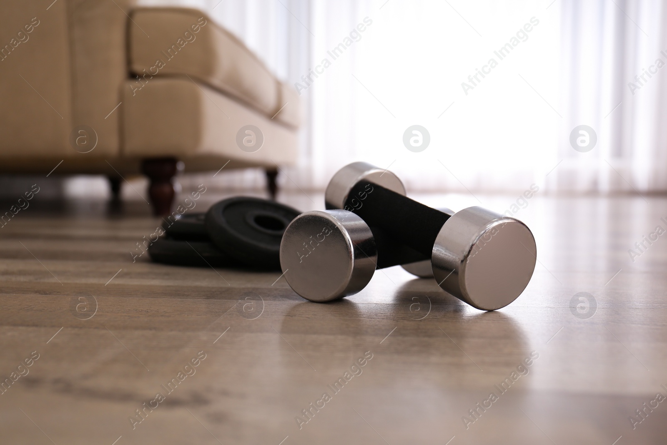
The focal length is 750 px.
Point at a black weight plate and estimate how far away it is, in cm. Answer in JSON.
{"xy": [250, 230], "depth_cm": 70.3}
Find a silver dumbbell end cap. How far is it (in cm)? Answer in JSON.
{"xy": [484, 257], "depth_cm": 52.0}
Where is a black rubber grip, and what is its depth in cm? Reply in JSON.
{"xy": [396, 217], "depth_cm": 60.4}
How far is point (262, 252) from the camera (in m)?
0.672
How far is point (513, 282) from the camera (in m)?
0.534
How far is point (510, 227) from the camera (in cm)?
52.0
